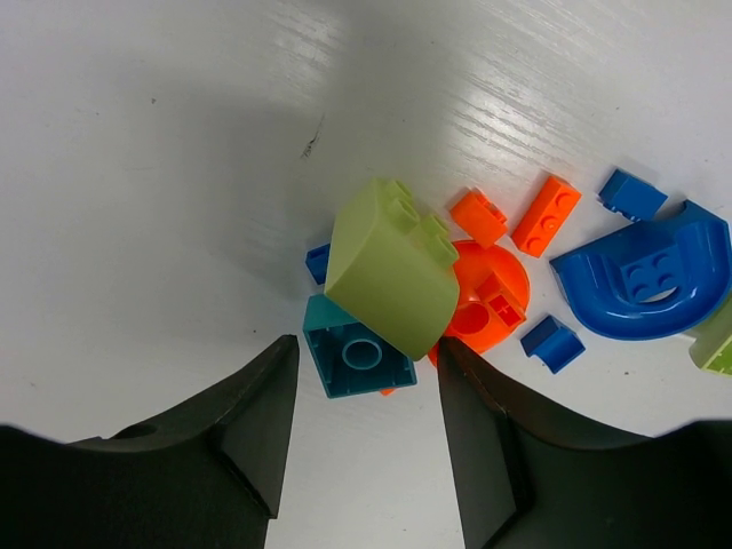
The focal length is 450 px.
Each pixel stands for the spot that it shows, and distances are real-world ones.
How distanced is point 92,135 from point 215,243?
4.6cm

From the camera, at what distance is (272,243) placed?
0.489 ft

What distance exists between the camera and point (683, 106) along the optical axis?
0.129 meters

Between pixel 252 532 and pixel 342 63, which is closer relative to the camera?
pixel 252 532

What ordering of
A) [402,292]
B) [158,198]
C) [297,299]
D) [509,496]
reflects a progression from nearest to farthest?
[509,496] < [402,292] < [158,198] < [297,299]

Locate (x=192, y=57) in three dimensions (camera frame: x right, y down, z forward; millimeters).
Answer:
(-49, -60, 121)

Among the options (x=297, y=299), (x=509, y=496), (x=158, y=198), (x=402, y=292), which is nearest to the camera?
(x=509, y=496)

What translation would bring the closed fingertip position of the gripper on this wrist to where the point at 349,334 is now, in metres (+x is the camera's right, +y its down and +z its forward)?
(-0.005, -0.004, -0.005)

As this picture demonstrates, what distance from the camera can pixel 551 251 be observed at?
0.153m

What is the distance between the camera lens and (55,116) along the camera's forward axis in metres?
0.128

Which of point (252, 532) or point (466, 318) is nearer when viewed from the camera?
point (252, 532)

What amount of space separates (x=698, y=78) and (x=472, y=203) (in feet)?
0.232

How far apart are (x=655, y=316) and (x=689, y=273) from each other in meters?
0.019

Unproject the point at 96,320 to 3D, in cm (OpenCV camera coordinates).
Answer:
(-10.2, 1.5, 16.4)

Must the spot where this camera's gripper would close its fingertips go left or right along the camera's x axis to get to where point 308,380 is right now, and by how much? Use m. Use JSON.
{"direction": "left", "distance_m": 0.024}

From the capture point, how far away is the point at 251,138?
132 mm

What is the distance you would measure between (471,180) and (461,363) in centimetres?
5.8

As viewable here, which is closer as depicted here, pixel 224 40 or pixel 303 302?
pixel 224 40

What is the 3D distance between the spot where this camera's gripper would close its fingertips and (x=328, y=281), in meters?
0.040

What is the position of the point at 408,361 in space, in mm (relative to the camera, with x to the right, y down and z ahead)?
(11, 27, 150)

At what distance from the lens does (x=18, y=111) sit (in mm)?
127

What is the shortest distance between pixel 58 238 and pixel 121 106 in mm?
52

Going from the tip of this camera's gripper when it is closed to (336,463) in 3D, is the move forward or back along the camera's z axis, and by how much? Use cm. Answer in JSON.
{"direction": "forward", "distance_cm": 5.8}

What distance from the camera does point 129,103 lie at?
0.414ft

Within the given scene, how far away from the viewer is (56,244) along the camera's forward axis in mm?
148

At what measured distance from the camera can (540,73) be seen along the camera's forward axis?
0.124m

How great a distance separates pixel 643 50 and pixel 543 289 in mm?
78
